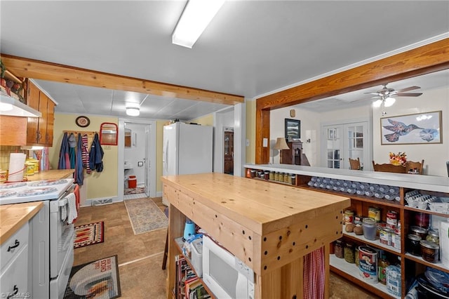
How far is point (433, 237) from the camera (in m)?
1.534
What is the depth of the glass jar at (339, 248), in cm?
216.0
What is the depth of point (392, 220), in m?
1.725
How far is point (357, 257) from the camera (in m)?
2.031
